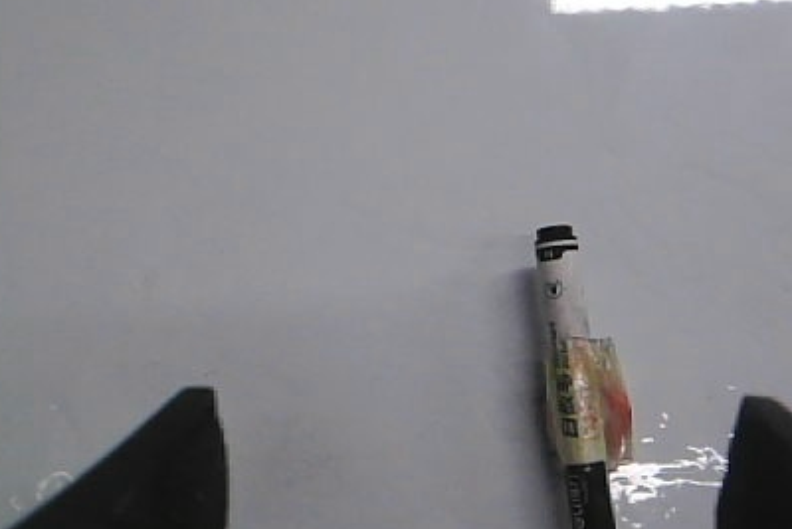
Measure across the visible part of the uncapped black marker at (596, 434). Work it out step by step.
True span ≈ 3.1 cm
Opposite edges: (546, 437), (631, 433)
Span in the image = √((631 - 546)² + (437 - 433)²) = 85 px
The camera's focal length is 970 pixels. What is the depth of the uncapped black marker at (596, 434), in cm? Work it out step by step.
Depth = focal length · true span / span in the image = 970 · 3.1 / 85 = 35.4 cm
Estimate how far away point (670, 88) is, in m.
0.381
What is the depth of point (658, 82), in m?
0.382
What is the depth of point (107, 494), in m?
0.087
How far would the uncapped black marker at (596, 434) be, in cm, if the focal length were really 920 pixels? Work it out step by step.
Depth = focal length · true span / span in the image = 920 · 3.1 / 85 = 33.6 cm
